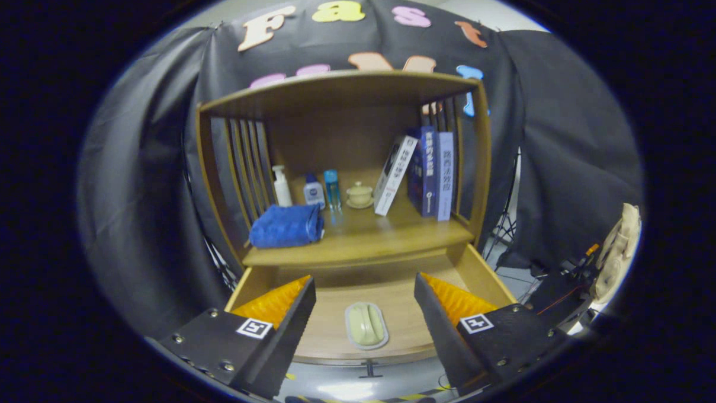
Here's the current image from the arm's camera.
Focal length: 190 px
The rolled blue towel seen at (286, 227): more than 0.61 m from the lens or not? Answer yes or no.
no
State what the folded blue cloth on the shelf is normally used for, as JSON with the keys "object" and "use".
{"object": "blue towel", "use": "drying or wiping things"}
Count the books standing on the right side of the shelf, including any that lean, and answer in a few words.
Three books
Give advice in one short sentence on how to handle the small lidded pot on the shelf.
Keep it upright and grip the body gently so the lid doesn't fall off.
